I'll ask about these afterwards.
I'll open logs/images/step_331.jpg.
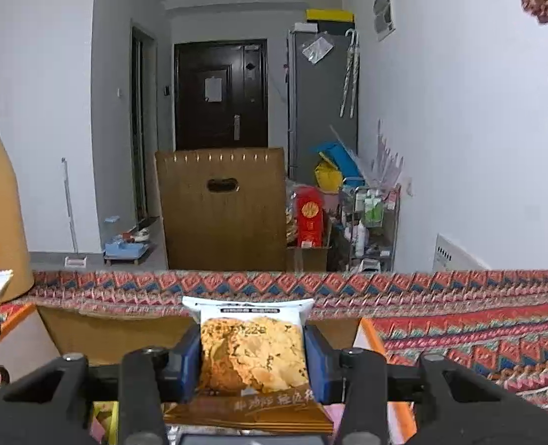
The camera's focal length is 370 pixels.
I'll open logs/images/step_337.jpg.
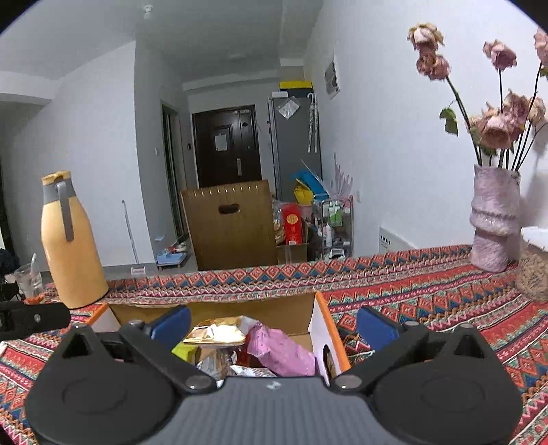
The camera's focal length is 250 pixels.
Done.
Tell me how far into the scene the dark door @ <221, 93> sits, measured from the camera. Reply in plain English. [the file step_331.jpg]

177.7in from the camera.

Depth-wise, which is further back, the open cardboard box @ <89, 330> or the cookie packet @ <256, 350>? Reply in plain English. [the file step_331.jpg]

The open cardboard box, it's more distant.

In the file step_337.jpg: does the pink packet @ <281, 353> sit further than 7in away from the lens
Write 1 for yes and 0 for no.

1

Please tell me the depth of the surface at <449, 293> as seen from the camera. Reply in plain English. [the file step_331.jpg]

The depth is 19.9in.

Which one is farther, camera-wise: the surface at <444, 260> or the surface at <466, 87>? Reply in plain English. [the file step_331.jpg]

The farther one is the surface at <444, 260>.

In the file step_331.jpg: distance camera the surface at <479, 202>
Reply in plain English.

Looks like 43.8in.

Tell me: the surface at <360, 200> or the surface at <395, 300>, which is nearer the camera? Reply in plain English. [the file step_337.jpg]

The surface at <395, 300>.

